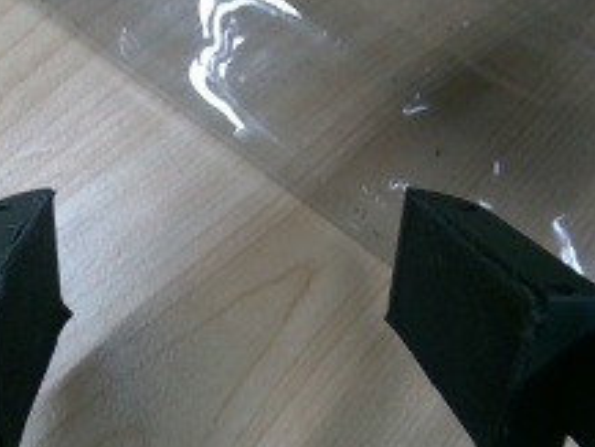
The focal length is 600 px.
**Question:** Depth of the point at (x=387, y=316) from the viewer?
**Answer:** approximately 12.4 centimeters

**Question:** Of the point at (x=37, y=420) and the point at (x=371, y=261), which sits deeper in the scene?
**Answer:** the point at (x=371, y=261)

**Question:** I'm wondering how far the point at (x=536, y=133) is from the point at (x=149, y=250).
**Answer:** approximately 10.6 centimeters

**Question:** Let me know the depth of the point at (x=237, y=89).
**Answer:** approximately 15.6 centimeters

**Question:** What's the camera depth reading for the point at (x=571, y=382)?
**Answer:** approximately 8.0 centimeters

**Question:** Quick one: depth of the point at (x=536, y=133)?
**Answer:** approximately 16.8 centimeters

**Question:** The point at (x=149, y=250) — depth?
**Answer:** approximately 12.4 centimeters

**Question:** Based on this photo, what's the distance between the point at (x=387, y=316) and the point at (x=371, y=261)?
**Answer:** approximately 1.5 centimeters

